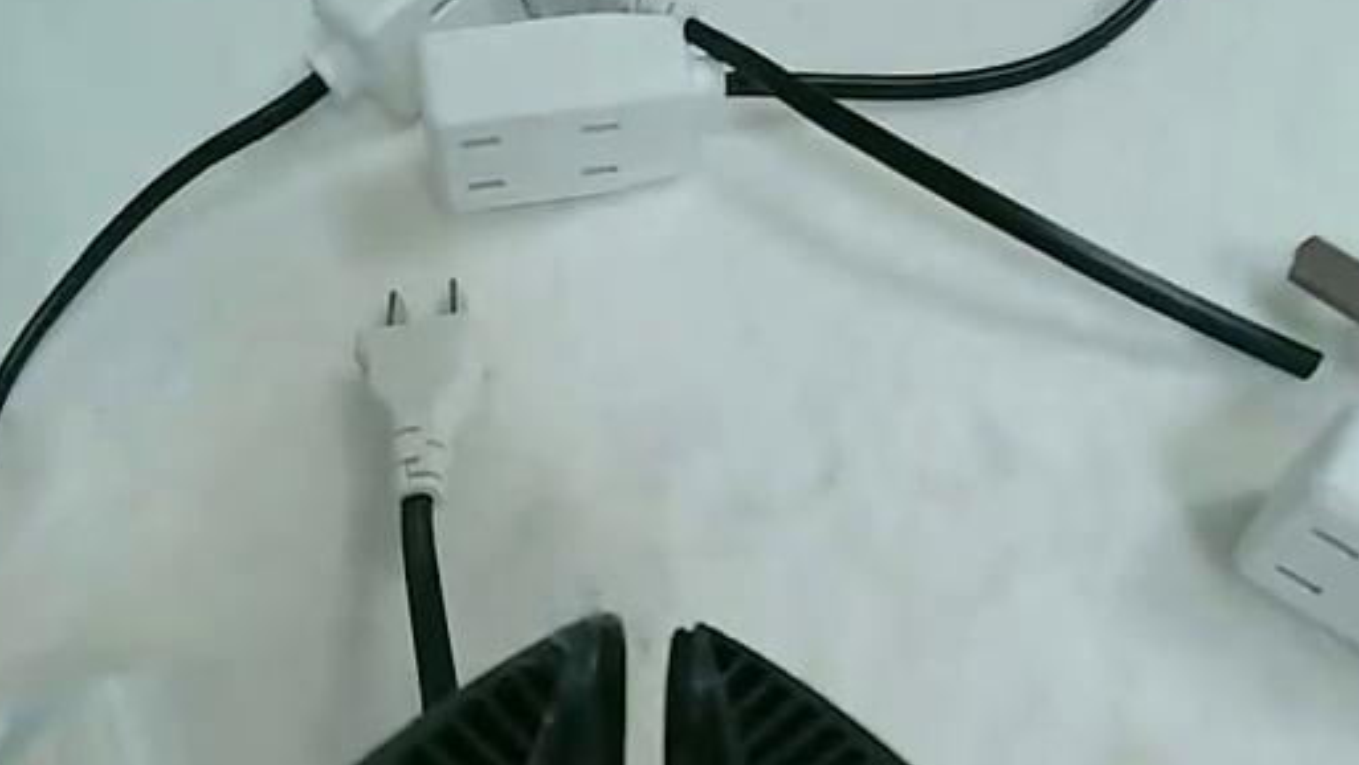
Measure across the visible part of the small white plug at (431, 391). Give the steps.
Actual size ≈ 1.8 cm
Endpoints: (386, 404), (483, 377)
Apparent size = √((483 - 386)² + (404 - 377)²) = 101 px
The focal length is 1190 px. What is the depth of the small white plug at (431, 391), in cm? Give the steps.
Depth = focal length · actual size / apparent size = 1190 · 1.8 / 101 = 21.2 cm
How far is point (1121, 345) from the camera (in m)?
0.208
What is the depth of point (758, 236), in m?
0.223
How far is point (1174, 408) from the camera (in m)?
0.203
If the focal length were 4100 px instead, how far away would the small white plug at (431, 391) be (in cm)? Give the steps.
Depth = focal length · actual size / apparent size = 4100 · 1.8 / 101 = 73.1 cm
